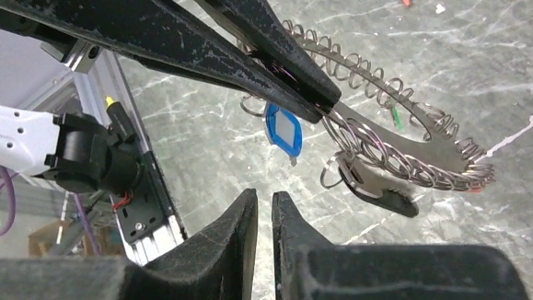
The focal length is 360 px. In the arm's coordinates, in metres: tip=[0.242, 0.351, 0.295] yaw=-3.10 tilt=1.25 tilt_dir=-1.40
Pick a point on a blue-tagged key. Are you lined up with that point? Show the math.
Blue-tagged key: at (282, 126)
Going straight down, the gripper lands at: (368, 247)
Gap right in the picture ≈ -0.001 m
Gap up in the picture ≈ 0.037 m
Picture right, in the arm's axes = (cos(yaw), sin(yaw)) = (cos(-3.10), sin(-3.10)) = (-0.999, -0.042)
Picture up, in the arm's axes = (-sin(yaw), cos(yaw)) = (0.042, -0.999)
Move = gap right · picture right + gap up · picture up = -0.001 · (-0.999, -0.042) + 0.037 · (0.042, -0.999) = (0.003, -0.037) m
Goal = tip + move = (0.242, 0.351) + (0.003, -0.037) = (0.245, 0.314) m
Length of the move = √(0.003² + (-0.037)²) = 0.037 m
Lined up (within 0.02 m)? 0.037 ≥ 0.02, so no
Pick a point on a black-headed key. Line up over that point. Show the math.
Black-headed key: at (388, 199)
Going straight down, the gripper lands at: (368, 247)
Gap right in the picture ≈ 0.044 m
Gap up in the picture ≈ -0.001 m
Picture right, in the arm's axes = (cos(yaw), sin(yaw)) = (cos(-3.10), sin(-3.10)) = (-0.999, -0.042)
Picture up, in the arm's axes = (-sin(yaw), cos(yaw)) = (0.042, -0.999)
Move = gap right · picture right + gap up · picture up = 0.044 · (-0.999, -0.042) + (-0.001) · (0.042, -0.999) = (-0.044, -0.001) m
Goal = tip + move = (0.242, 0.351) + (-0.044, -0.001) = (0.198, 0.350) m
Length of the move = √((-0.044)² + (-0.001)²) = 0.044 m
Already lined up (within 0.02 m)? 0.044 ≥ 0.02, so no
